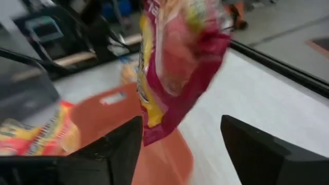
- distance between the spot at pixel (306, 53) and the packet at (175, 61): 7.5 feet.
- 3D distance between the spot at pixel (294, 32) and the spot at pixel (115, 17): 8.9 feet.
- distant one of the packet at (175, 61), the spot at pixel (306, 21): The spot at pixel (306, 21).
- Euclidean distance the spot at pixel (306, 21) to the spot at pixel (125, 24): 9.5 feet.
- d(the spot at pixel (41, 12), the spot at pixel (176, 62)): 8.5 feet.
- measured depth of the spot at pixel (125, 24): 10.4 feet.
